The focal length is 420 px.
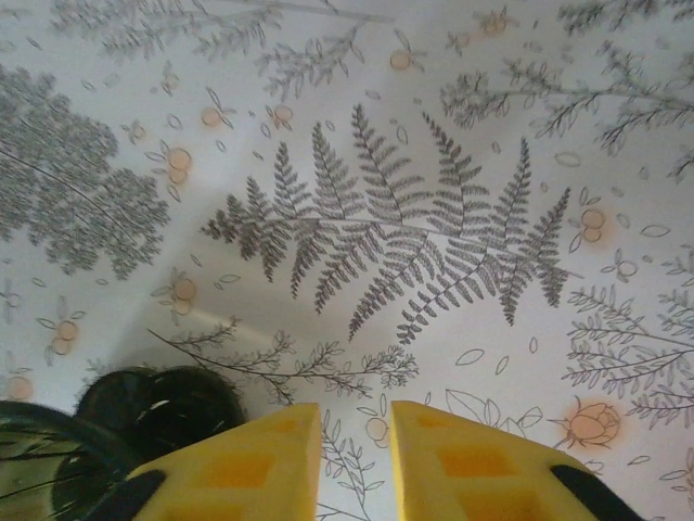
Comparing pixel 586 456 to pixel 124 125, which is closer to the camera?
pixel 586 456

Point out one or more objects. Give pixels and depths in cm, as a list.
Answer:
- dripper (164,410): 17.6 cm

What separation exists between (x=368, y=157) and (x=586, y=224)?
95 mm

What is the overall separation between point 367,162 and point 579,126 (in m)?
0.09

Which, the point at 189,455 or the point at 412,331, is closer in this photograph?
the point at 189,455

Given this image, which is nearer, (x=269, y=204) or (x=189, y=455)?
(x=189, y=455)

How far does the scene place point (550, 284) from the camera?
0.17m

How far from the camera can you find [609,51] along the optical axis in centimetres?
17.6

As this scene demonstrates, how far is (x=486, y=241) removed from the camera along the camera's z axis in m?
0.18

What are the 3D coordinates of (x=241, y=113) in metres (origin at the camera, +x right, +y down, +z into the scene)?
(-0.050, -0.067, 0.193)

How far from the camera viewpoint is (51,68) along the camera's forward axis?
0.670 feet

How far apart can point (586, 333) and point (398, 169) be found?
0.340 feet

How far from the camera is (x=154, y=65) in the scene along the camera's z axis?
7.80 inches

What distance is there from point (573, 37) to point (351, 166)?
10.8 cm

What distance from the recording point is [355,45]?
18.8 centimetres

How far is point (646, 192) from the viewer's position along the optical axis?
0.17 metres

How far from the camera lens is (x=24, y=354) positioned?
20.0 cm

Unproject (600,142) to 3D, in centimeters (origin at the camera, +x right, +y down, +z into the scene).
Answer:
(10.4, -4.9, 17.5)
